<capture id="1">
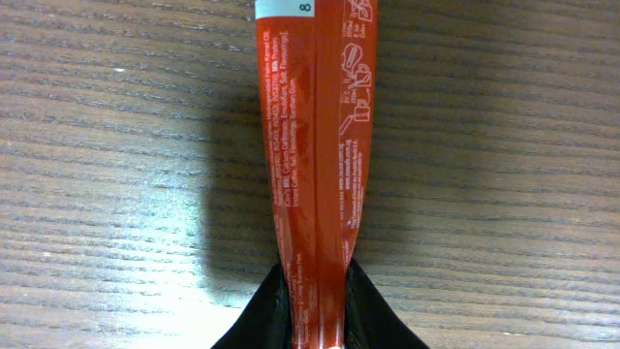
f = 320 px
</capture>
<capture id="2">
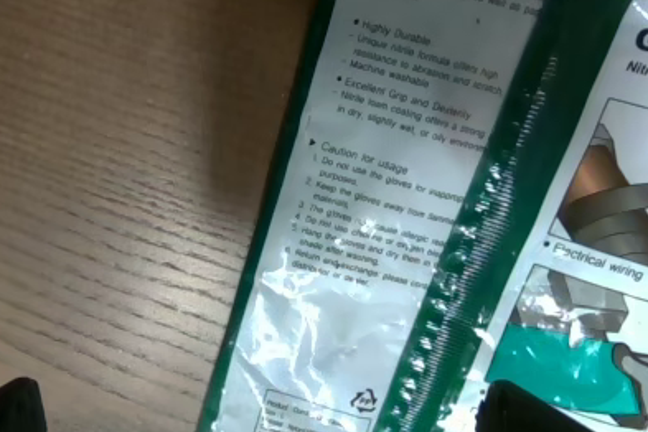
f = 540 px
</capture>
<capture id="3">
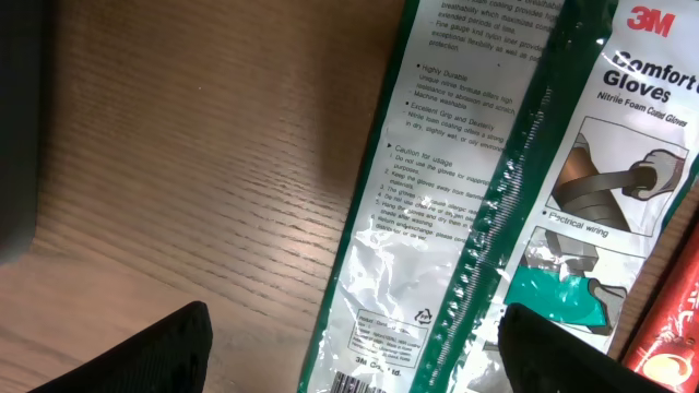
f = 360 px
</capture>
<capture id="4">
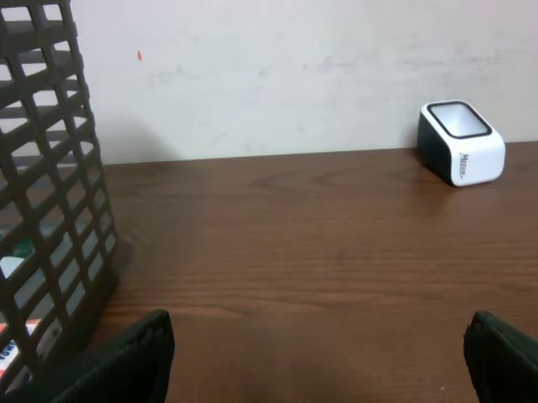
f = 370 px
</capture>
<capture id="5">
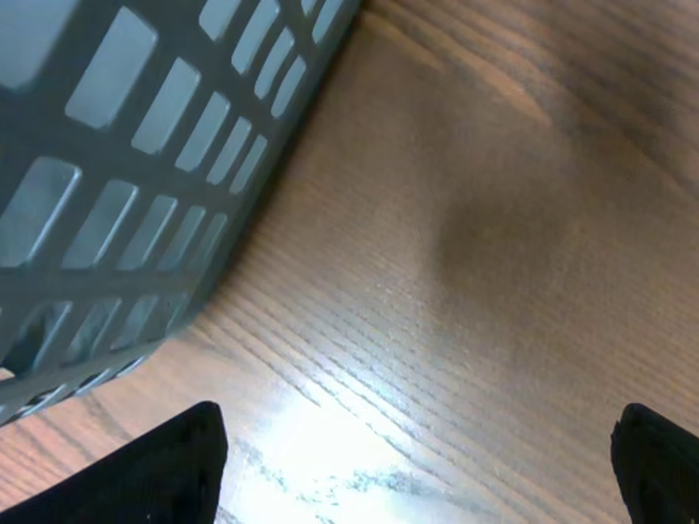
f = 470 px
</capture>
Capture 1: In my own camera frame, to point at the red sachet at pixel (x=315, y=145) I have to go up.
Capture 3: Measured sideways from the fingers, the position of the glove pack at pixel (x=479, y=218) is 5.6 centimeters to the right.
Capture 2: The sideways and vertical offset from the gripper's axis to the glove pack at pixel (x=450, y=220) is 5.6 centimeters to the right and 0.6 centimeters up.
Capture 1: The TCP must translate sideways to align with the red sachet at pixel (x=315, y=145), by 0.2 centimeters to the right.
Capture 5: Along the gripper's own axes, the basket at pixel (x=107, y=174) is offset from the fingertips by 7.6 centimeters to the left, 4.1 centimeters up and 4.4 centimeters forward.
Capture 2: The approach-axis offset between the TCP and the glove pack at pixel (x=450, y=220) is 6.6 centimeters.
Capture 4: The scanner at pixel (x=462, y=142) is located 44.0 centimeters from the end effector's fingertips.
